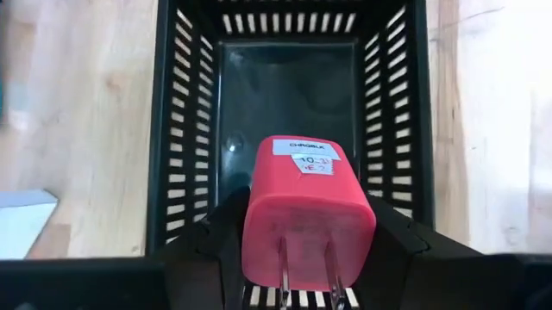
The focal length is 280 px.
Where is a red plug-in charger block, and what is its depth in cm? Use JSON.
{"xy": [309, 227], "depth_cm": 7.1}
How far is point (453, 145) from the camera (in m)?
0.168
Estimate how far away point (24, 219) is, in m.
0.152
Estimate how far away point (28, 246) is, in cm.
16.5
